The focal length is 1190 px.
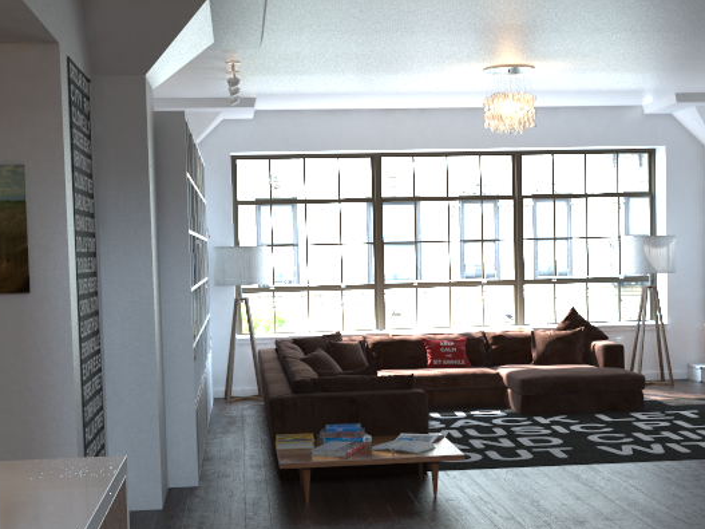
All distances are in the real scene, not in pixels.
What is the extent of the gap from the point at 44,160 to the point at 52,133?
13cm

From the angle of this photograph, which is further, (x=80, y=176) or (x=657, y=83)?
(x=657, y=83)

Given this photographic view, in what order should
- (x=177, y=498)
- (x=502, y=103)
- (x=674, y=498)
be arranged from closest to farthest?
(x=674, y=498)
(x=177, y=498)
(x=502, y=103)

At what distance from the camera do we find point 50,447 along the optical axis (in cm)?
568

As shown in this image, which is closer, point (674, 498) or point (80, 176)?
point (80, 176)

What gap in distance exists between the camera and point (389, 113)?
1264cm

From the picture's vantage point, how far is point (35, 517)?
2900mm

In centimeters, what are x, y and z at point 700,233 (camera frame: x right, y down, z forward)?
(383, -34, 1298)

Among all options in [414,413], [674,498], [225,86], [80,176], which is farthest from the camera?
[225,86]

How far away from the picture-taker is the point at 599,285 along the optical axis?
13264 millimetres

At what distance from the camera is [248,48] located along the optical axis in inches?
326

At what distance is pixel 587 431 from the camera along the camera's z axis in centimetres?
939

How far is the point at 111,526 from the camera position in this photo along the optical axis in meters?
3.29

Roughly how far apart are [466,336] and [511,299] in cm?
156

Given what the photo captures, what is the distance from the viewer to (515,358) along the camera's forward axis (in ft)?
38.5

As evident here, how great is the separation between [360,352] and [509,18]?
4.43 m

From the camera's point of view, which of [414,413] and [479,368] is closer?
[414,413]

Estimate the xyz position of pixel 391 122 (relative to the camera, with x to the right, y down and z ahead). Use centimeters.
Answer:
(41, -149, 1265)

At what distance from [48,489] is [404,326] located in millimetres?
9910

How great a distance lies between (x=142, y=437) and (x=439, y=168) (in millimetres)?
6806

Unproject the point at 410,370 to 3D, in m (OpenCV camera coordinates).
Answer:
(0.55, 1.02, 11.36)

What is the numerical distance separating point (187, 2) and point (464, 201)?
6835 mm

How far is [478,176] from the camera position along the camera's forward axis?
43.1 feet
